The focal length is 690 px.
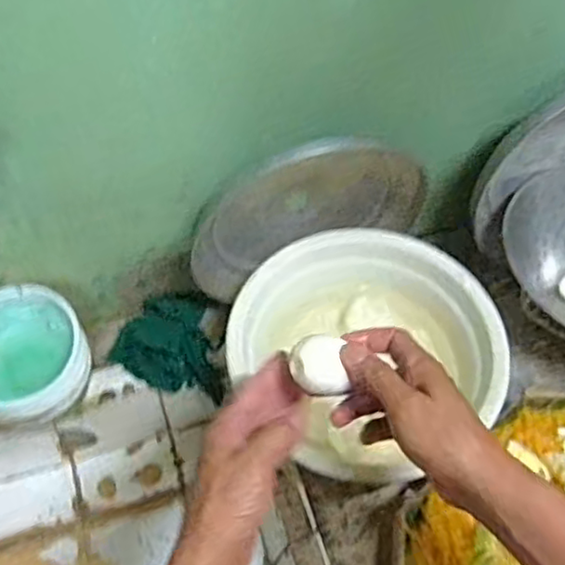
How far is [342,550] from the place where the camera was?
24.25 inches

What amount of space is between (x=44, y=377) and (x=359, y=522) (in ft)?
1.036

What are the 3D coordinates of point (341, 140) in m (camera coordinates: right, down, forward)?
(0.052, -0.125, 0.607)

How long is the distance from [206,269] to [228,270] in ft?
0.132

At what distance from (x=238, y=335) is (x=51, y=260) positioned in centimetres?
18.6

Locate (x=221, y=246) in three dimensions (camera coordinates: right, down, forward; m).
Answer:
(-0.061, -0.036, 0.688)

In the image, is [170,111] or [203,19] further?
[170,111]

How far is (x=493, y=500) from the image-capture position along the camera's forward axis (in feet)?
1.347

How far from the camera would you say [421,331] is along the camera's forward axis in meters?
0.710

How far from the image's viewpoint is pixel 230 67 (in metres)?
0.529

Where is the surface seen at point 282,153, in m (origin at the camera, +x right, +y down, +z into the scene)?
(0.000, -0.113, 0.604)

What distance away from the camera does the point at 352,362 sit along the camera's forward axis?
1.553 feet

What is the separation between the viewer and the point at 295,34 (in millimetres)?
526

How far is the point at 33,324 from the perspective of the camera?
637mm

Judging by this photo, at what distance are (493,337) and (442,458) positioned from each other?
0.246 metres

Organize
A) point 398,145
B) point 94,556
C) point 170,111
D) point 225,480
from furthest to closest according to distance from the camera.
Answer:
point 94,556
point 398,145
point 170,111
point 225,480

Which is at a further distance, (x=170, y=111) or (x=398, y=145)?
(x=398, y=145)

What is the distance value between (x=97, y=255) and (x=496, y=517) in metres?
0.424

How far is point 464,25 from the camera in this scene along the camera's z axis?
0.594 m

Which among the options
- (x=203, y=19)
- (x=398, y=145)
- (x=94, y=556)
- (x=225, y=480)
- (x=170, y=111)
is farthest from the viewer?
(x=94, y=556)

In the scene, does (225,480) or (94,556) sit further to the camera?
(94,556)

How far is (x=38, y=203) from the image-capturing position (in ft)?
1.909

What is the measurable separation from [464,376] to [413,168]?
0.215 m
